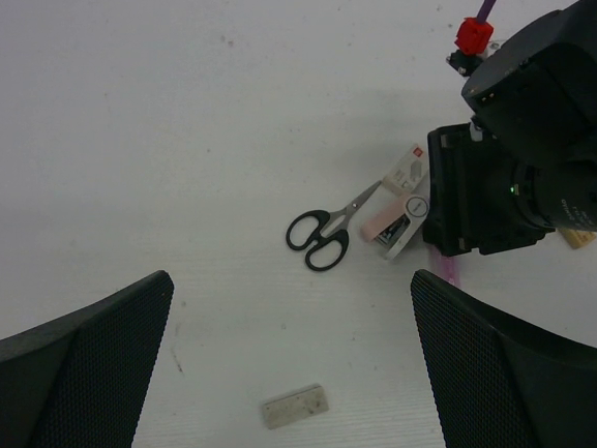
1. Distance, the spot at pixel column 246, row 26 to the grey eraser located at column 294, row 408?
Approximately 402 millimetres.
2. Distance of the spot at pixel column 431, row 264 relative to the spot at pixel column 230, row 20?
Approximately 347 millimetres.
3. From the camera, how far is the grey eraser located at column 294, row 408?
Approximately 337 millimetres.
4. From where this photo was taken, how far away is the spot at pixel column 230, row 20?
Approximately 460 millimetres.
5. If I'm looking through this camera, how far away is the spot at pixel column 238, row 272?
Approximately 378 millimetres.
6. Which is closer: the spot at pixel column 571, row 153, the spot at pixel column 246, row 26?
The spot at pixel column 571, row 153.
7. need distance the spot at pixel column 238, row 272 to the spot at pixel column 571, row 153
Approximately 277 millimetres.
